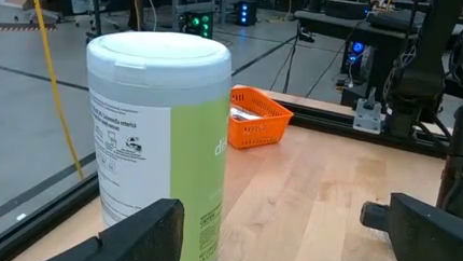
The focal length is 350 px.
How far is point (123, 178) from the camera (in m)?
0.259
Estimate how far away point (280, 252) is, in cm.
37.9
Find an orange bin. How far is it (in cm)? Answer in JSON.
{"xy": [251, 133], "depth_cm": 57.3}
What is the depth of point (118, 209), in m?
0.276
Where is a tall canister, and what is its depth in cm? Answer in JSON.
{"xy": [159, 71], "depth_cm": 22.4}
